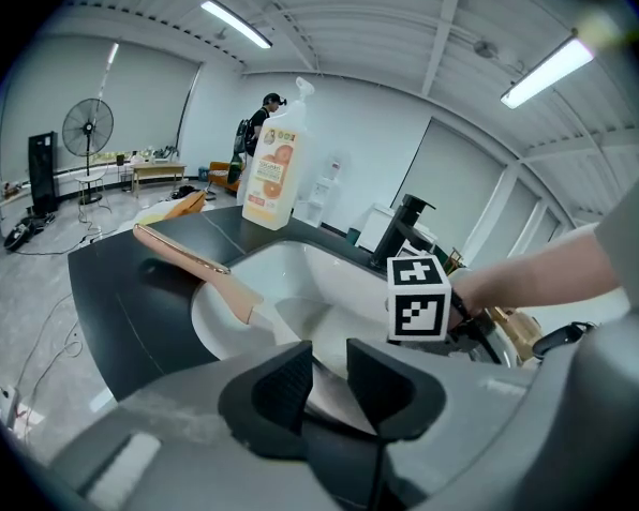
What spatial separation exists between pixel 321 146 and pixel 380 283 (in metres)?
2.80

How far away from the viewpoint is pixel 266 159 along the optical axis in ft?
0.89

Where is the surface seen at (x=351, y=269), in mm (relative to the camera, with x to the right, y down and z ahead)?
(69, 31, 348)

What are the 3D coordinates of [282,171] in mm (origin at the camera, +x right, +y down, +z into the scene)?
(-68, -154, 275)

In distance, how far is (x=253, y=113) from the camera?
2.51 m

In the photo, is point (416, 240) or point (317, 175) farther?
point (317, 175)

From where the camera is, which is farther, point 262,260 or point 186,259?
point 262,260

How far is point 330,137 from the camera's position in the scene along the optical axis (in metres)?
2.30

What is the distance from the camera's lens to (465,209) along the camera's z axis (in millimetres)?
2035

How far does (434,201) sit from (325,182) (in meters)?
1.78

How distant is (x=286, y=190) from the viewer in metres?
0.30

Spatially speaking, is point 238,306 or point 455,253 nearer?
point 238,306

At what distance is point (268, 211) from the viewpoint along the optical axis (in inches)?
12.19

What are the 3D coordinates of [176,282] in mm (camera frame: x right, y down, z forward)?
(-167, 31, 152)

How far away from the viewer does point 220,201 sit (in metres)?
2.29

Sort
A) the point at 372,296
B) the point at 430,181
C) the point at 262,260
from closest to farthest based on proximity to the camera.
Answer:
the point at 262,260, the point at 372,296, the point at 430,181

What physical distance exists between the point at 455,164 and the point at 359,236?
6.459ft

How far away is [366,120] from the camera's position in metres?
2.04

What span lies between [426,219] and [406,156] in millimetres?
1038

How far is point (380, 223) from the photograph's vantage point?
6.871 ft

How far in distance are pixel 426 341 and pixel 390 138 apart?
283.8cm

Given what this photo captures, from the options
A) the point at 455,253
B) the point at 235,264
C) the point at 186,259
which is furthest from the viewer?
the point at 455,253

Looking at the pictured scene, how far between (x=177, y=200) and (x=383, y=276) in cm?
183.8
